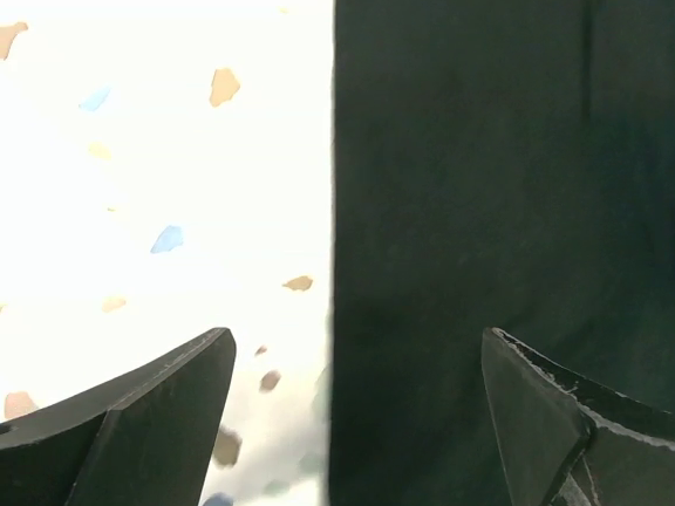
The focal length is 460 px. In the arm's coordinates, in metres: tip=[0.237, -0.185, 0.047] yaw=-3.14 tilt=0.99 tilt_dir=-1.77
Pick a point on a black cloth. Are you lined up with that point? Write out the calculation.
Black cloth: pixel (541, 179)
Spot straight below the gripper: (332, 334)
Error right in the picture ≈ 0.103 m
Error up in the picture ≈ 0.074 m
Picture right, in the arm's axes = (cos(yaw), sin(yaw)) = (cos(-3.14), sin(-3.14)) = (-1.000, -0.002)
Picture up, in the arm's axes = (-sin(yaw), cos(yaw)) = (0.002, -1.000)
Move = error right × picture right + error up × picture up = 0.103 × (-1.000, -0.002) + 0.074 × (0.002, -1.000) = (-0.103, -0.074) m
Target = tip + move = (0.237, -0.185) + (-0.103, -0.074) = (0.134, -0.259) m
Distance to move = √((-0.103)² + (-0.074)²) = 0.127 m
Lined up (within 0.02 m)? 0.127 ≥ 0.02, so no
